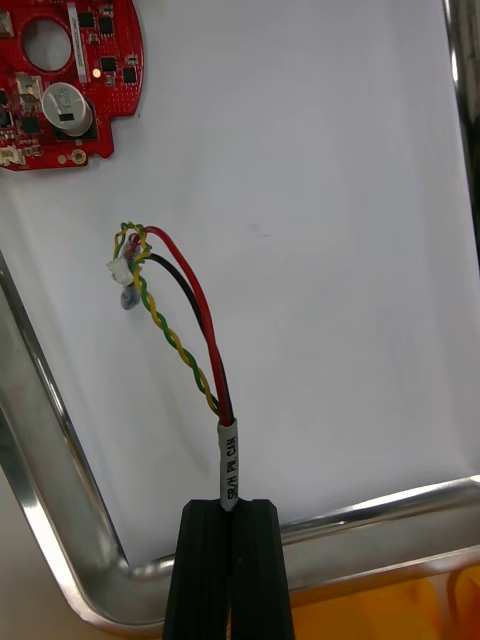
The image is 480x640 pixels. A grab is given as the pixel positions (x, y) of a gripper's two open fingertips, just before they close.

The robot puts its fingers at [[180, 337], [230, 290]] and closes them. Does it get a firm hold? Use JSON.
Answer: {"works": true}

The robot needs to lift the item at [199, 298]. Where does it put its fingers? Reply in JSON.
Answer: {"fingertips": [[177, 329], [227, 290]]}

